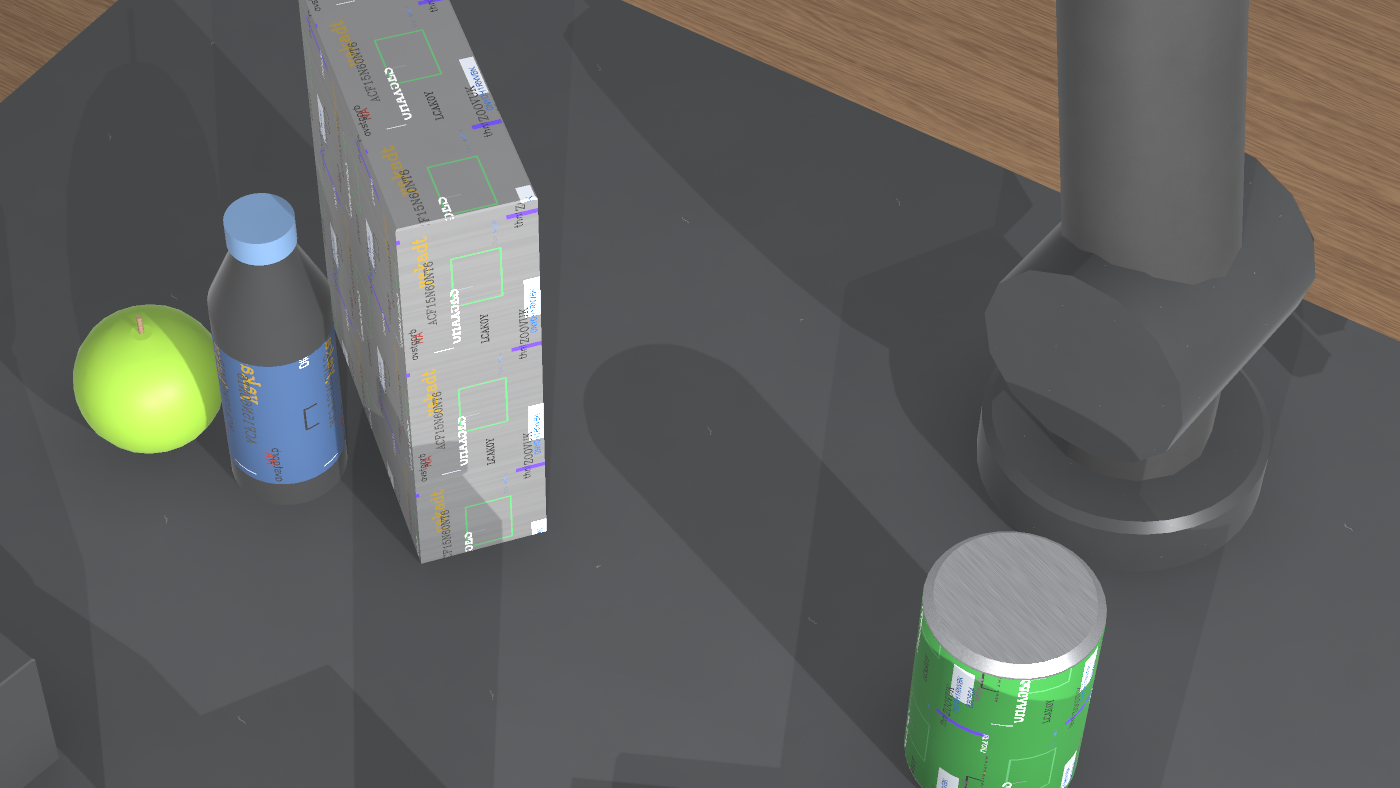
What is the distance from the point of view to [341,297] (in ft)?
4.558

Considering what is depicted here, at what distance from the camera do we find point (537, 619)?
1.331m

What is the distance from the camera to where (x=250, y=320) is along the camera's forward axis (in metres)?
1.283

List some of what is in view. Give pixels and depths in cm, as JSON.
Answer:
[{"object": "bottle", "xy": [276, 357], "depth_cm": 129.5}]

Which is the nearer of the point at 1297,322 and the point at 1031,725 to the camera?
the point at 1031,725

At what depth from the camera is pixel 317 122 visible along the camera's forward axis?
1325 mm

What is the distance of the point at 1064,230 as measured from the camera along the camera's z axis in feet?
4.180

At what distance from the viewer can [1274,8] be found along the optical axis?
302.3cm

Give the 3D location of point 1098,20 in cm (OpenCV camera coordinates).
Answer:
(15.5, -14.5, 117.2)

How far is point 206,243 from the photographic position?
147.7 centimetres

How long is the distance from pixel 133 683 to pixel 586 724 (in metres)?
0.197

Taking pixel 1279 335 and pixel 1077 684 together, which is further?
pixel 1279 335

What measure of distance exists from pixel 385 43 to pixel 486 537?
233mm

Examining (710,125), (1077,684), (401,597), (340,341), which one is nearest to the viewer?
(1077,684)

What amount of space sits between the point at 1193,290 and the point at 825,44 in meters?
1.746

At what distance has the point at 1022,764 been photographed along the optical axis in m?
1.232

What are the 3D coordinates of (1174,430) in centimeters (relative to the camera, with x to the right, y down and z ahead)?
(20.0, 1.5, 126.7)

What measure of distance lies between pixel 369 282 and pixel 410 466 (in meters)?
0.082
